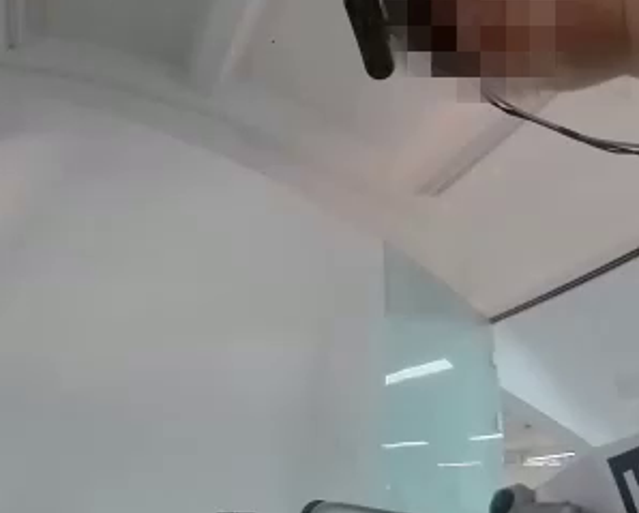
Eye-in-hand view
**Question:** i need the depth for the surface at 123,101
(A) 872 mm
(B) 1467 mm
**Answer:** (B)

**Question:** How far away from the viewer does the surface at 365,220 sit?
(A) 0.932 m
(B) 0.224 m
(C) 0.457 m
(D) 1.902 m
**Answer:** (D)

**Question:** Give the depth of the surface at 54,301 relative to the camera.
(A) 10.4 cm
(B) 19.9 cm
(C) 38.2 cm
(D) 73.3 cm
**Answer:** (D)

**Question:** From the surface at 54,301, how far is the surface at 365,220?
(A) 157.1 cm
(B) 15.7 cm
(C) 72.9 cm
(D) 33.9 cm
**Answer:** (A)

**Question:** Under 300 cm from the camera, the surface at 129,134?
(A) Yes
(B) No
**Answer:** (A)

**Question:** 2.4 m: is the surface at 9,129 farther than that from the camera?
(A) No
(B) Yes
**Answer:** (A)

